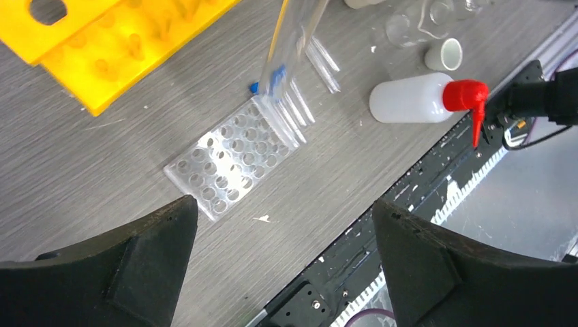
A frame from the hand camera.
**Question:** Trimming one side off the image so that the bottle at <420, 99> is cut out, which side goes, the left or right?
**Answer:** right

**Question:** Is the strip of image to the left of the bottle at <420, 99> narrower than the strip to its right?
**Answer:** no

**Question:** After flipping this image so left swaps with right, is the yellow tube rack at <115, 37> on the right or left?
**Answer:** right

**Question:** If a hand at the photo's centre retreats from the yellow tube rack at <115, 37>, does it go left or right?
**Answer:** right

